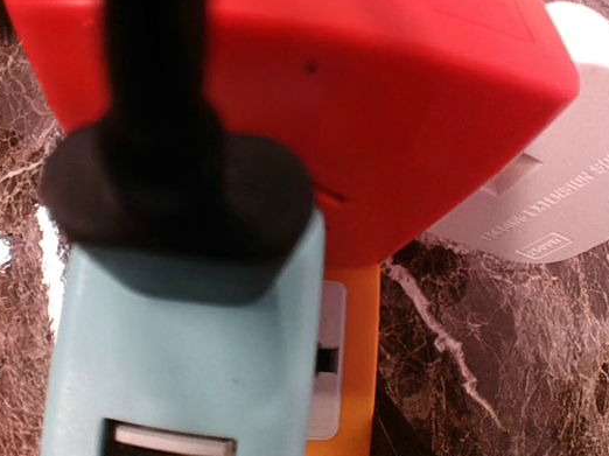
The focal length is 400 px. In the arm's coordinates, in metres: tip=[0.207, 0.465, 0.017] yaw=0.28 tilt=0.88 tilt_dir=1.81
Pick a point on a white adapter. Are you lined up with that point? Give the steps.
White adapter: pixel (561, 200)
Where the gripper would land, going straight down: (253, 397)
Offset right in the image ≈ 0.067 m
Offset up in the image ≈ 0.036 m
Image right, in the arm's axes = (cos(yaw), sin(yaw)) = (cos(0.28), sin(0.28)) = (0.961, 0.276)
Image up, in the arm's axes = (-sin(yaw), cos(yaw)) = (-0.276, 0.961)
Move = offset right · image right + offset up · image up = 0.067 · (0.961, 0.276) + 0.036 · (-0.276, 0.961) = (0.054, 0.053) m
Target = tip + move = (0.207, 0.465) + (0.054, 0.053) = (0.261, 0.518) m
Length of the move = √(0.054² + 0.053²) = 0.076 m
Lined up (within 0.02 m)? 0.076 ≥ 0.02, so no
